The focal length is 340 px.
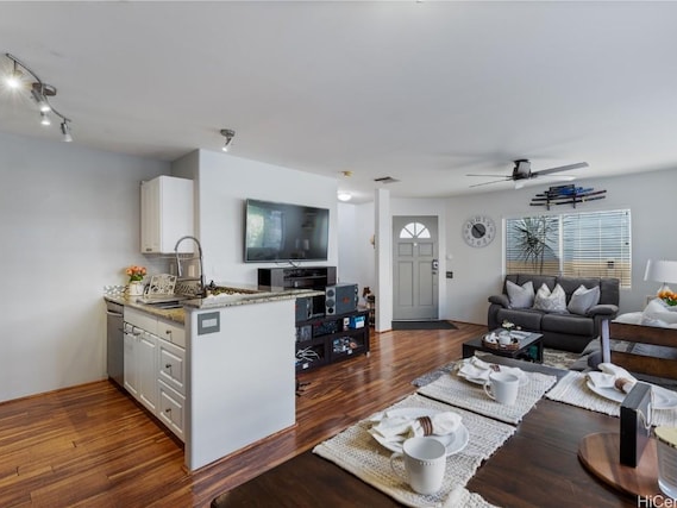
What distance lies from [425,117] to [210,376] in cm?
249

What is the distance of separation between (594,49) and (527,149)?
1.89 m

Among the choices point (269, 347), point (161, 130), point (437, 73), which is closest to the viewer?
point (437, 73)

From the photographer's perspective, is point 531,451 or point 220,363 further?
point 220,363

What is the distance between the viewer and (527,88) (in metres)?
2.27

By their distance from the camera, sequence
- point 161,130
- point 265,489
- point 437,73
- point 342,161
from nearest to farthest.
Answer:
point 265,489 → point 437,73 → point 161,130 → point 342,161

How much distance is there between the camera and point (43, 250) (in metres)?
3.46

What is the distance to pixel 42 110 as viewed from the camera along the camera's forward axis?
2.34m

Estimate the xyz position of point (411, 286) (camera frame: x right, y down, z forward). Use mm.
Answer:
(1460, 640, 6765)

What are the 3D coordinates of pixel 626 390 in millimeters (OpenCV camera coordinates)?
(948, 450, 1080)

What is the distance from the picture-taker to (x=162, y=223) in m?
3.58

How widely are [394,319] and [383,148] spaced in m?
4.02

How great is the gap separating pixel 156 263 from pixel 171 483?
2.69 metres

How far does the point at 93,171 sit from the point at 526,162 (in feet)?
15.6

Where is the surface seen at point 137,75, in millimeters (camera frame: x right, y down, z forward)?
(-1249, -1114, 2196)

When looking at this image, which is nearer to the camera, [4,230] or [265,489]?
[265,489]

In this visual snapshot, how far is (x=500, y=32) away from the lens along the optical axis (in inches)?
66.9

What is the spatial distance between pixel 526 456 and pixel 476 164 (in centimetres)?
398

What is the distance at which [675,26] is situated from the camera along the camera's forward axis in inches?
63.7

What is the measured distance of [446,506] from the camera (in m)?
0.63

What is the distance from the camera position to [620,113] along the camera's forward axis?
8.68ft

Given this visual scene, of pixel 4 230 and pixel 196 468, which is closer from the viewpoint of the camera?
pixel 196 468

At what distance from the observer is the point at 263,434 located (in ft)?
8.04
